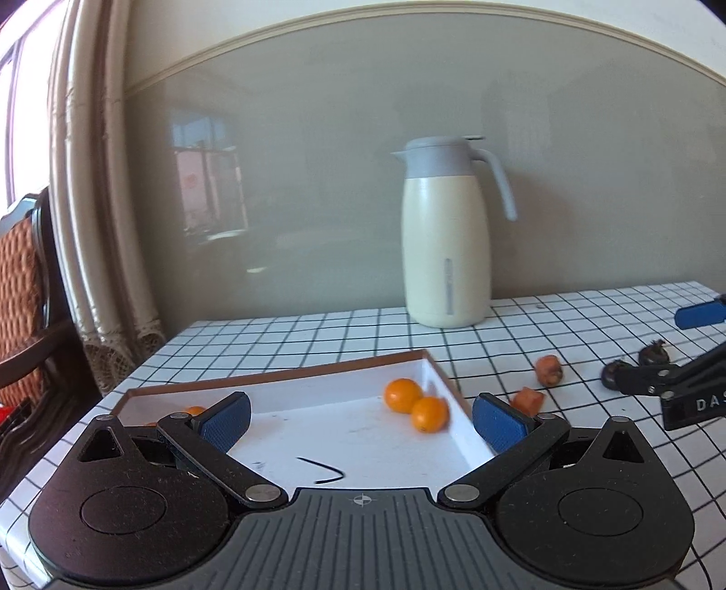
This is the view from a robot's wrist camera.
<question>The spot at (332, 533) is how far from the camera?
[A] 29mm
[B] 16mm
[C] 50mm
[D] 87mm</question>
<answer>C</answer>
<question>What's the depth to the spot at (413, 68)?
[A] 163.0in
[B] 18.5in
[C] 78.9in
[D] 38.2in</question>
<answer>B</answer>
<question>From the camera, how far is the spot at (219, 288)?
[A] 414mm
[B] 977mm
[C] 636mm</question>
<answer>C</answer>
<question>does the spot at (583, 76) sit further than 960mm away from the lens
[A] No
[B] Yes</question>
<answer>A</answer>
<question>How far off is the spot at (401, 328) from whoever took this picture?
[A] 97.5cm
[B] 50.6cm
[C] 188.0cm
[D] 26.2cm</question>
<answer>B</answer>
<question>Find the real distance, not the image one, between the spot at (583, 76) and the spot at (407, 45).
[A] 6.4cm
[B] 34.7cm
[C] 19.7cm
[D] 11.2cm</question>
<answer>B</answer>
